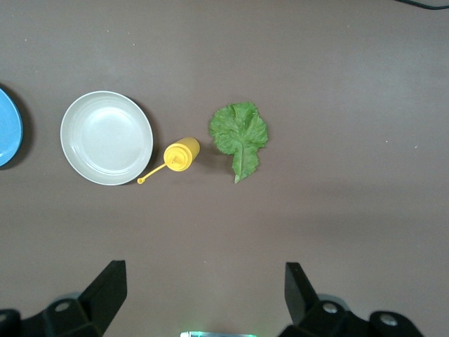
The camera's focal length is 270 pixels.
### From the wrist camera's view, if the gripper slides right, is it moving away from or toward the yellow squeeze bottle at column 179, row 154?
away from

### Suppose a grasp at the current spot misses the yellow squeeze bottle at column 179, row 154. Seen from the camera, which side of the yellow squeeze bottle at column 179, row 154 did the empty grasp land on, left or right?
right

